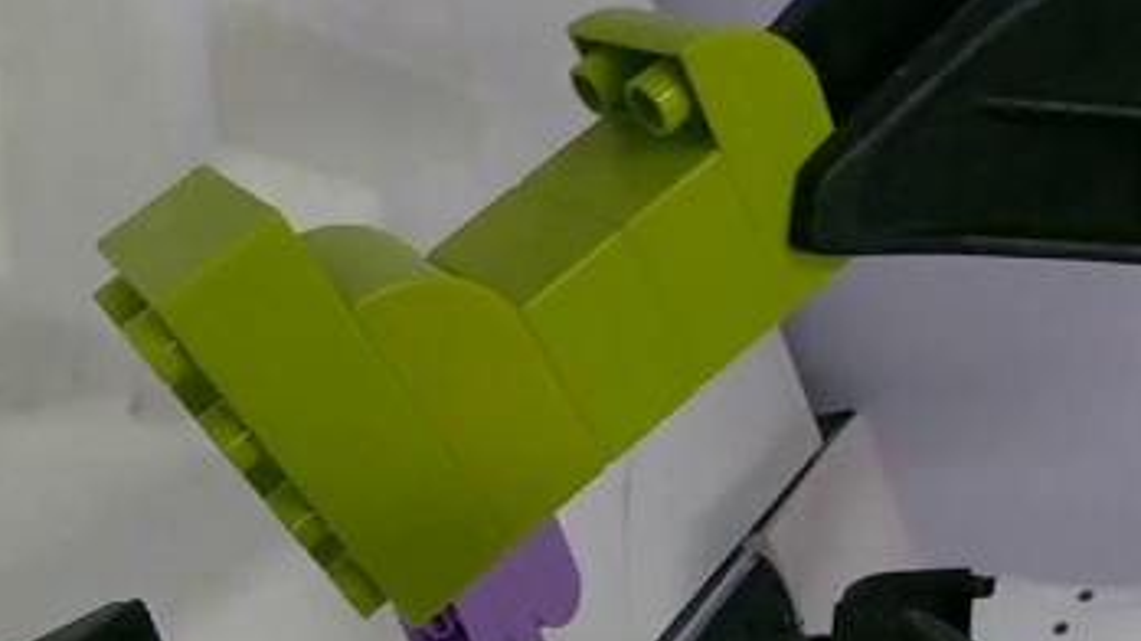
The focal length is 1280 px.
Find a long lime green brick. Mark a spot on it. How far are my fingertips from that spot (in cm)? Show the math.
Where the fingertips would meet: pixel (513, 628), depth ≈ 14.9 cm
Long lime green brick: pixel (413, 403), depth ≈ 17.1 cm
Forward = object depth - fingertip depth = 17.1 - 14.9 = 2.2 cm
Right of the fingertips ≈ -1.4 cm
Down from the fingertips ≈ -2.7 cm
Total distance = sqrt(forward^2 + right^2 + down^2) = sqrt(2.2^2 + (-1.4)^2 + (-2.7)^2) = 3.8 cm
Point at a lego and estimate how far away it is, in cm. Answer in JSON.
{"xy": [527, 596], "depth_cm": 50.6}
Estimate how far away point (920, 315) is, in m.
0.809
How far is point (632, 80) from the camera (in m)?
0.189
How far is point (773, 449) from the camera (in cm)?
77.0
